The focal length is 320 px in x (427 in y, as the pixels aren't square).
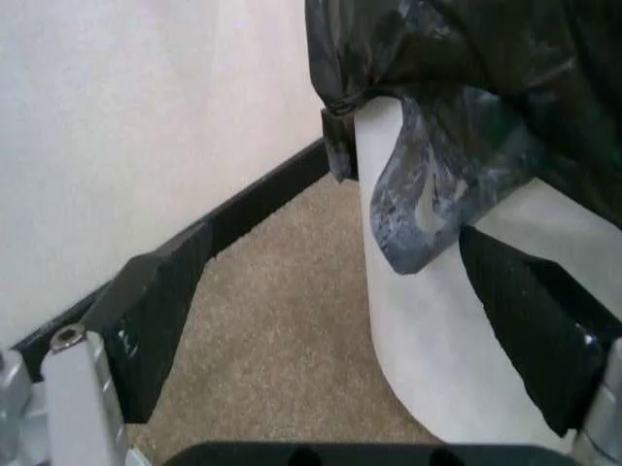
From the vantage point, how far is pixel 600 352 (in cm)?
7.0

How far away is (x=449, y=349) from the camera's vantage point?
0.21 m

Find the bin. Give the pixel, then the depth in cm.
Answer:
(457, 349), 20.9 cm

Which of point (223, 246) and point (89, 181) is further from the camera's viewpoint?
point (223, 246)

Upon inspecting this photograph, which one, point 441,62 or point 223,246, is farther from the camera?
point 223,246

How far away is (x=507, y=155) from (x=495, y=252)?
0.119ft

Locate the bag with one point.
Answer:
(427, 193)

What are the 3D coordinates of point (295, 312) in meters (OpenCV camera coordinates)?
(-0.016, 0.070, 0.387)

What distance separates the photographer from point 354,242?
0.45 meters

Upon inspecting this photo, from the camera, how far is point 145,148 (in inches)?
14.36

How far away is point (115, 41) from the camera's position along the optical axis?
1.031ft

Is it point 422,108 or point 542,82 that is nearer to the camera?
point 542,82

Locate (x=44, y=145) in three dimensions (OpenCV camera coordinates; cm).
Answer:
(-25.9, -6.7, 30.3)

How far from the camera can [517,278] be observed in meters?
0.09

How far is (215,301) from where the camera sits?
41.4cm

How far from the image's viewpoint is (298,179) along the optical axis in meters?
0.53

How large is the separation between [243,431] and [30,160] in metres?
0.28

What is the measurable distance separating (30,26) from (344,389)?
15.01 inches

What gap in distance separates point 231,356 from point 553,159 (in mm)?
327
